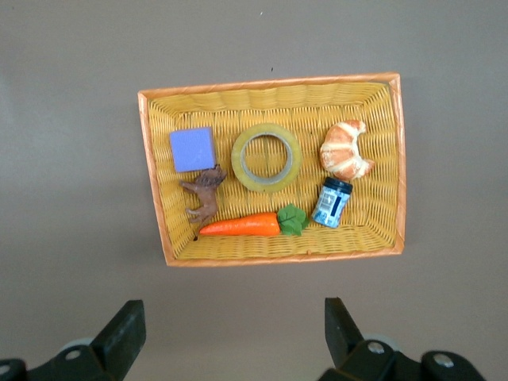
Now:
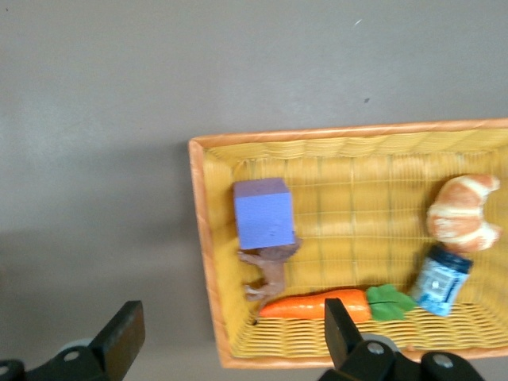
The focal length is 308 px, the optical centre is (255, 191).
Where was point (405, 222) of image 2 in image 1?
[305, 160]
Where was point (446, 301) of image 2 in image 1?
[332, 215]
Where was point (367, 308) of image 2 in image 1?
[278, 224]
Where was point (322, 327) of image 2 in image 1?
[245, 239]
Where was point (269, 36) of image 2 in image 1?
[199, 24]
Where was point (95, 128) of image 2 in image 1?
[76, 93]
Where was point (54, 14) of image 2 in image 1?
[46, 10]
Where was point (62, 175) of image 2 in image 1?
[52, 129]
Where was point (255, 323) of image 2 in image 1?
[195, 239]
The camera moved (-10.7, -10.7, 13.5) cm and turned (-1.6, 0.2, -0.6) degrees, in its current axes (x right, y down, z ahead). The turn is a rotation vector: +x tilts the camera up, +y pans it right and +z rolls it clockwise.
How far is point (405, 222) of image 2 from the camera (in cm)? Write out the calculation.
In image 1: (305, 160)
Lens distortion: small
Corrected for the turn = (305, 160) rotated by (1.6, -0.2, 0.6) degrees = (304, 152)
Parallax in x = 304 - 405 = -101 px
Pixels from centre = 304 - 255 = 49 px
Depth = (focal length · move right - pixels from centre · move ahead) / parallax = (308 · (-10.7) - 49 · 13.5) / (-101) = (-3295.6 - 661.5) / (-101) = -3957.1 / (-101) = 39.2 cm
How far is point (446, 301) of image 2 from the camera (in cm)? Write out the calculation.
In image 1: (332, 215)
Lens distortion: small
Corrected for the turn = (332, 215) rotated by (1.6, -0.2, 0.6) degrees = (331, 207)
Parallax in x = 331 - 446 = -115 px
Pixels from centre = 331 - 255 = 76 px
Depth = (focal length · move right - pixels from centre · move ahead) / parallax = (308 · (-10.7) - 76 · 13.5) / (-115) = (-3295.6 - 1026) / (-115) = -4321.6 / (-115) = 37.6 cm
